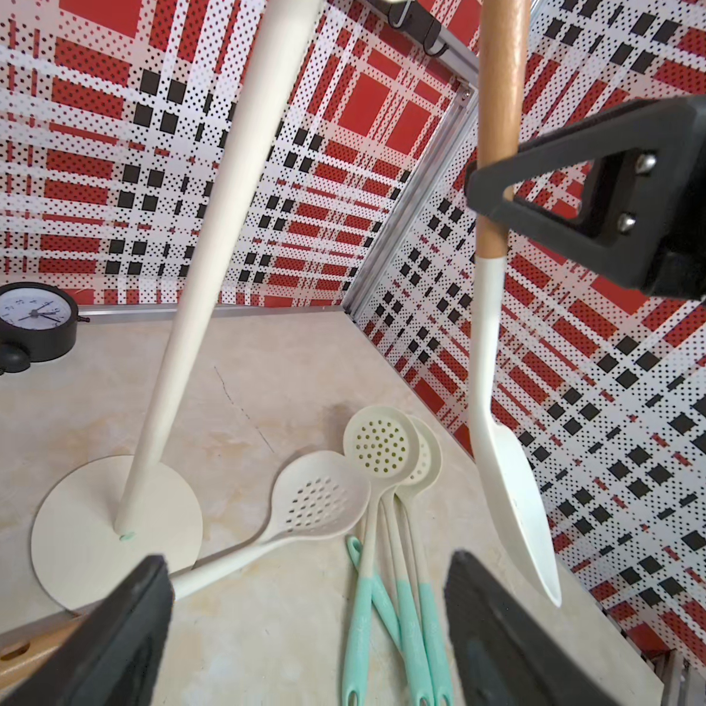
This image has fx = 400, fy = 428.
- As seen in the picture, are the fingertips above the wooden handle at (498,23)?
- No.
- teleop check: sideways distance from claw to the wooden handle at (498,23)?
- Right: 3.0 inches.
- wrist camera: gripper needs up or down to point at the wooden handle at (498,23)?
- Up.
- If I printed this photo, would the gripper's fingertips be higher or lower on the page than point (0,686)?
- Higher.
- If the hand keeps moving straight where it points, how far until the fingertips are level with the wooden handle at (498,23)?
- 5.2 inches.
